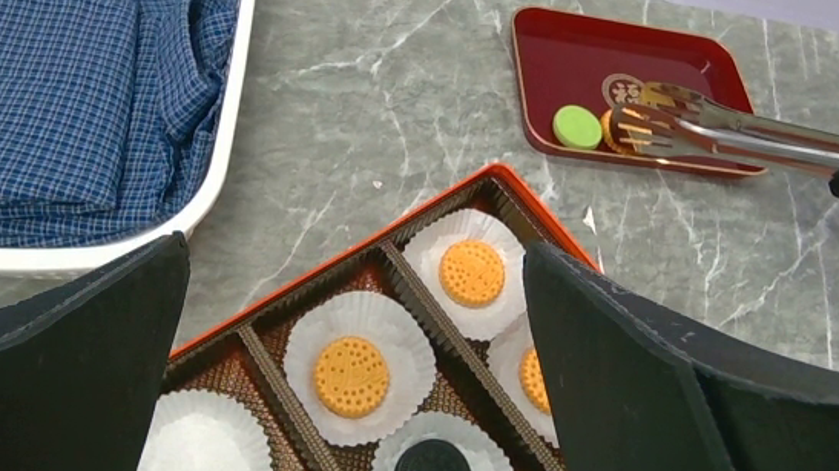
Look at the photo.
Would you mind estimating how wide the orange cookie @ 352,376 is in cm? -> 4.8
Quick one: depth of the small red tray in cm? -> 58.0
How far is the orange cookie @ 352,376 from me, looking through this camera in cm? -> 37.5
